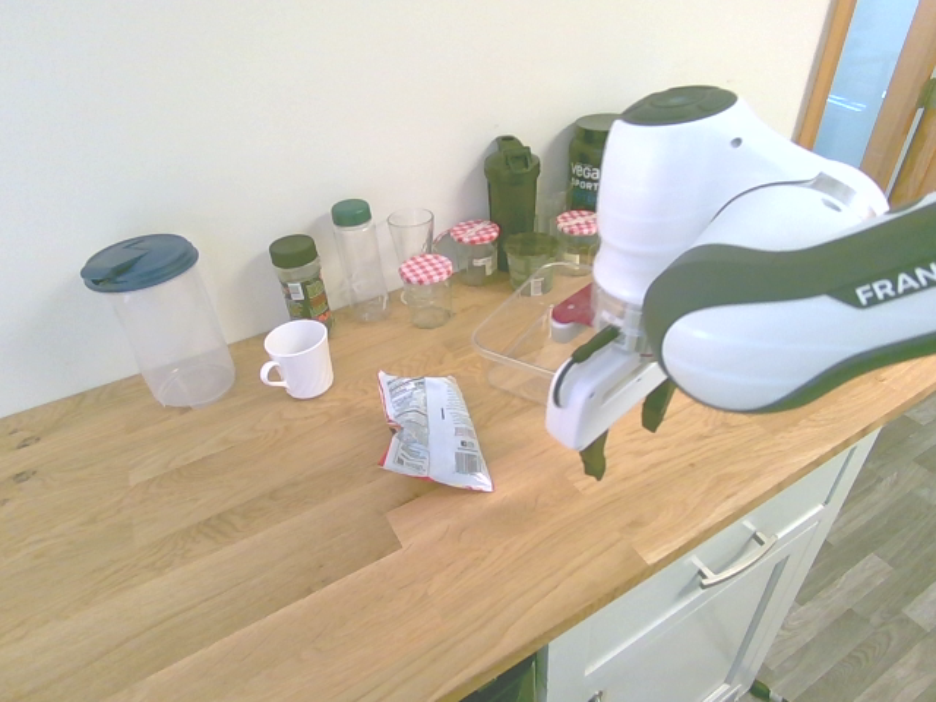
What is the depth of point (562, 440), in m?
0.465
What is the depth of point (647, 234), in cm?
37.2
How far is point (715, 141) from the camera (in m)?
0.333
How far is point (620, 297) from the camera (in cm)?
41.5
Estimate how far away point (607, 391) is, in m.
0.457
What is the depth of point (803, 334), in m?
0.265
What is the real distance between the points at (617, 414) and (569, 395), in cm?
7.2
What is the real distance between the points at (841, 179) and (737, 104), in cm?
7.2
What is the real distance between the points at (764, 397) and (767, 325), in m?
0.042
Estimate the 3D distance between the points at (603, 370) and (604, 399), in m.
0.034
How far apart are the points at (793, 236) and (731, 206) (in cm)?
6.7
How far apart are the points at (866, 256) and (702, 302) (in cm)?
6.9
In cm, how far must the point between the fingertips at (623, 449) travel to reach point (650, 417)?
4.3
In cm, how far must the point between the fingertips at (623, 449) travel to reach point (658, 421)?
4.5
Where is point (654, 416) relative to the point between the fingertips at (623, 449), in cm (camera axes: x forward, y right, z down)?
0.0, 3.1, -3.4
